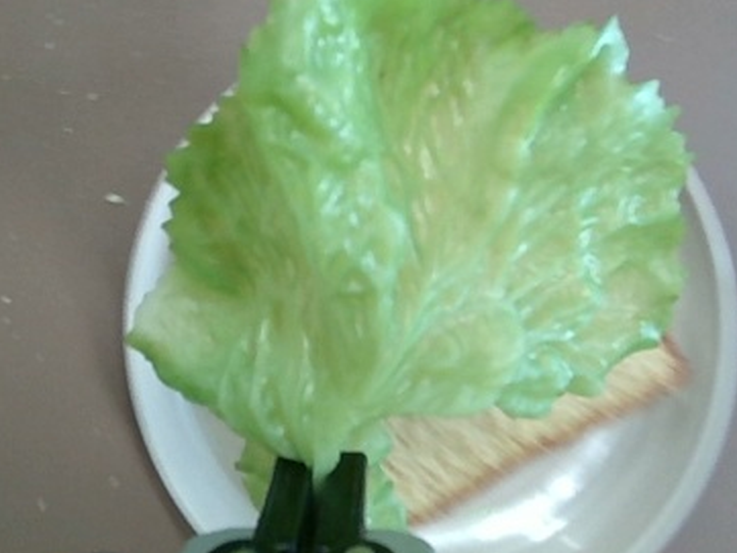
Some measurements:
**Question:** Which of the leaf at column 423, row 241 and the toast at column 537, row 437 is the camera farther from?
**Answer:** toast

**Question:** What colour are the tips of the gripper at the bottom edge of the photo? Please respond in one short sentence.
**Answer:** The tips of the gripper are black.

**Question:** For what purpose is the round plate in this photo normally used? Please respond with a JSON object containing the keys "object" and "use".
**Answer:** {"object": "plate", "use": "holding and serving food"}

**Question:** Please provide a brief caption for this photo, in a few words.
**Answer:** Gripper holding lettuce above sliced bread

**Question:** From the point at column 315, row 488, how far is the leaf at column 423, row 241? In mm, please. Roughly is fine.
**Answer:** 50

**Question:** If I'm looking through this camera, how far away is the plate at column 676, row 437? In mm, please. Roughly is fine.
**Answer:** 269

